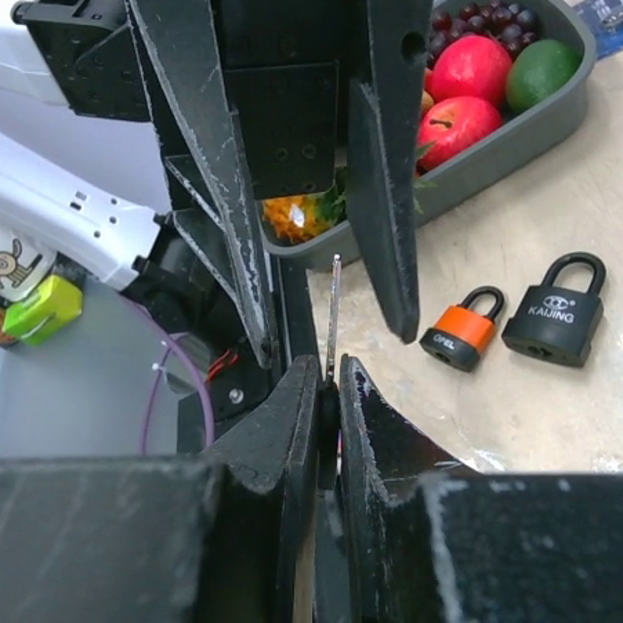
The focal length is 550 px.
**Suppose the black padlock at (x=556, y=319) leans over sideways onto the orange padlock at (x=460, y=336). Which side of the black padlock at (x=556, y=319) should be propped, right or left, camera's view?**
left

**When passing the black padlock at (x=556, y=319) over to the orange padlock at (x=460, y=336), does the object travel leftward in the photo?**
yes

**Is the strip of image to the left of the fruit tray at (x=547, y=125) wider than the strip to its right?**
yes

